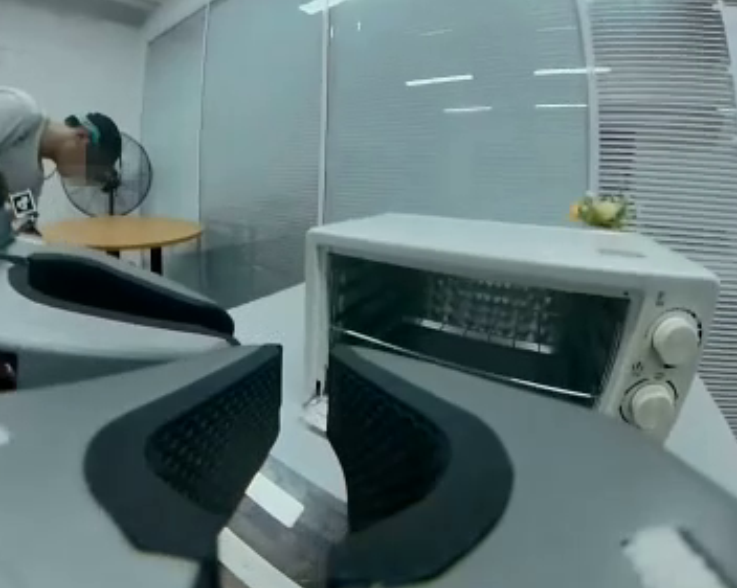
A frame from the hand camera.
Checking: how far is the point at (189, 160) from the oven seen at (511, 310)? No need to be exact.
223 centimeters
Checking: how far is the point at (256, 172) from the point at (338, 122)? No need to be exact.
60 centimeters
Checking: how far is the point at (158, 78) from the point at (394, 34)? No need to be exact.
224 centimeters
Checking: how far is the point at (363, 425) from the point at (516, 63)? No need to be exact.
126 centimeters
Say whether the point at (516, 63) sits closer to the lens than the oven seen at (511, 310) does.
no
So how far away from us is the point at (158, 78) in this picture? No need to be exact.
187 centimeters
